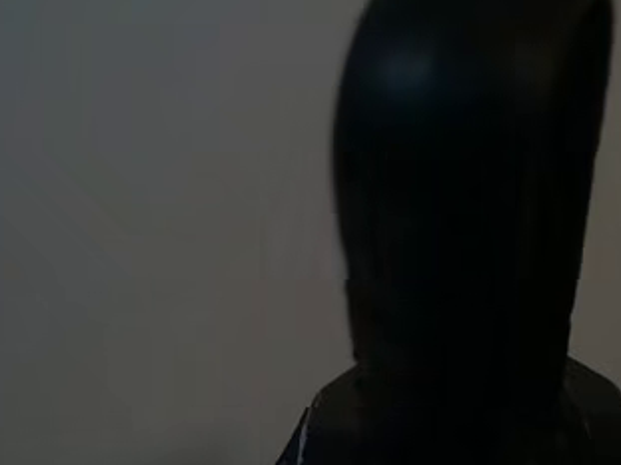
is the camera less than 1000 millimeters away from the surface at (x=96, y=446)
True or false? True
Estimate the distance between the camera and the surface at (x=232, y=300). (Unit: mm) Number only. 427
Please report the distance between the lens and the surface at (x=220, y=230). (Unit: mm) Number only. 401
Let me know the depth of the surface at (x=106, y=34). (Unit: mm) Number only. 348
Using depth, how far is the surface at (x=152, y=228) from the surface at (x=220, y=230)? (Unit: mm) Number only. 33
